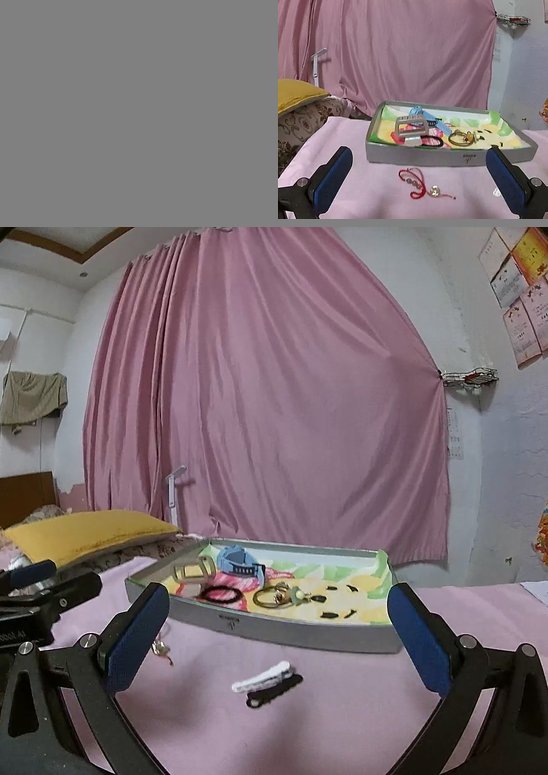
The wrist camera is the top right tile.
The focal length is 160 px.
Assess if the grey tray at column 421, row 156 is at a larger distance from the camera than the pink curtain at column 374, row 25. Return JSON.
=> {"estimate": false}
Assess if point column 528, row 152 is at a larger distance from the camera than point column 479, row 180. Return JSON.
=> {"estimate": true}
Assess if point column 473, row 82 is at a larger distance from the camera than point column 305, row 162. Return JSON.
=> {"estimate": true}
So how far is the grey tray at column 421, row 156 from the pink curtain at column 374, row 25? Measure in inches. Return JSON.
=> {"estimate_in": 47.2}
